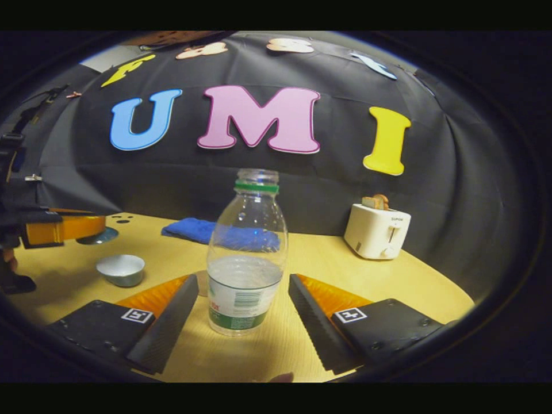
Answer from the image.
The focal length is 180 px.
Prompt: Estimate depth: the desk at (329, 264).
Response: That's 413 mm.

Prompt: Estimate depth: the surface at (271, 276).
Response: That's 131 mm.

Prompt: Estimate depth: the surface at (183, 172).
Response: That's 529 mm.

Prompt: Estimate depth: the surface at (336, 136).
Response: That's 502 mm.

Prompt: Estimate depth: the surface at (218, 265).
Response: That's 127 mm.

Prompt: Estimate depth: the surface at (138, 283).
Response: That's 200 mm.

